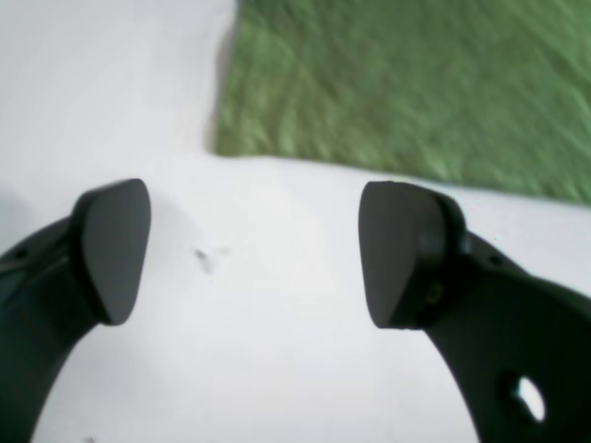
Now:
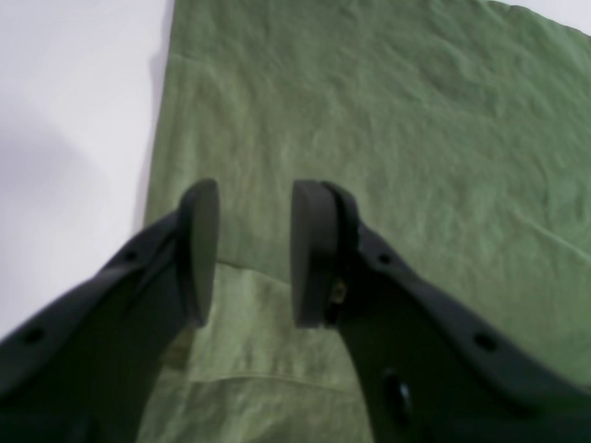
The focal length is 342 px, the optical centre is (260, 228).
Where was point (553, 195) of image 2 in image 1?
out of view
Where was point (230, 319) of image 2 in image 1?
[239, 22]
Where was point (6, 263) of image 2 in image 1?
out of view
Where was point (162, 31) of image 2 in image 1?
out of view
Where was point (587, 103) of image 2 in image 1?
out of view
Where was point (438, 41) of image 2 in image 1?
out of view
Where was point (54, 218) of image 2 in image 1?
out of view
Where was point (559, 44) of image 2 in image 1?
out of view
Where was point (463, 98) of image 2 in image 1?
out of view
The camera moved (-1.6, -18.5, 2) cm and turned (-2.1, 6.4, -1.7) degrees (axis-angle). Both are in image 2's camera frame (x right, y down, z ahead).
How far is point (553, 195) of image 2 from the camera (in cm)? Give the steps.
Same point in image 1: out of view, so can't triangulate
Estimated depth ≈ 24.8 cm
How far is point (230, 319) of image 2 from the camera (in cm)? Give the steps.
Same point in image 1: (239, 22)
Lens distortion: small
Corrected for the turn = (239, 22) rotated by (2.1, -6.4, 1.7) degrees = (206, 1)
Parallax in y = 1 - 319 = -318 px
Pixels from centre = 1 - 228 = -227 px
Depth = (focal length × move down - pixels from centre × move ahead) / parallax = (342 × (-18.5) - (-227) × 2) / (-318) = (-6327 - (-454)) / (-318) = -5873 / (-318) = 18.5 cm
